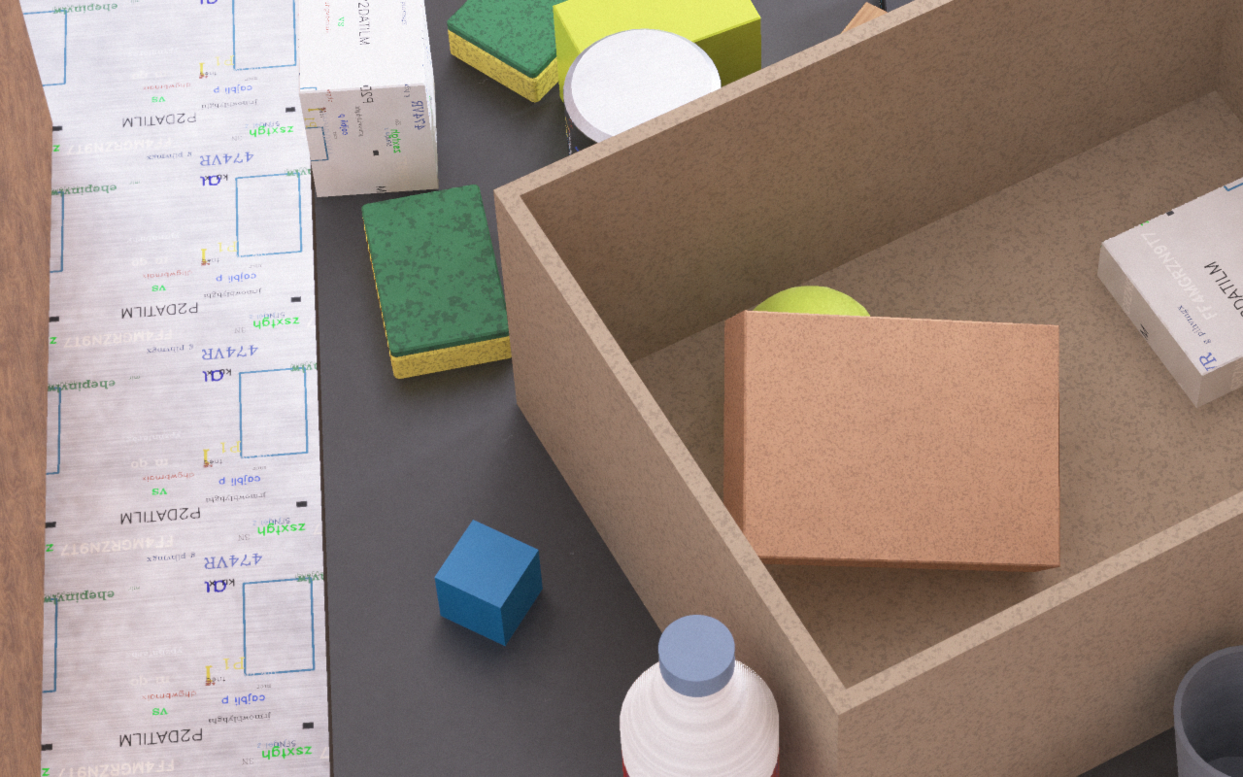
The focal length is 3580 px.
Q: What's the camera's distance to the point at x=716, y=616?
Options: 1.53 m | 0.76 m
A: 1.53 m
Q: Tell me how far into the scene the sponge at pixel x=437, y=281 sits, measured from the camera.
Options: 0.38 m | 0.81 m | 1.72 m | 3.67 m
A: 1.72 m
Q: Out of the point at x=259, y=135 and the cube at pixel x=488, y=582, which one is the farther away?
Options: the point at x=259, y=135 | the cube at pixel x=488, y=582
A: the point at x=259, y=135
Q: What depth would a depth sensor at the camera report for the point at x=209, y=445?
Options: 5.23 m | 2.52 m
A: 2.52 m
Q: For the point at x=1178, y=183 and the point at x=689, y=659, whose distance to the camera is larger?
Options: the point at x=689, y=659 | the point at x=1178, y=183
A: the point at x=1178, y=183
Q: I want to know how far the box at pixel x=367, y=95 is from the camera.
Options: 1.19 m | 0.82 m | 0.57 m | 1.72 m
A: 1.72 m
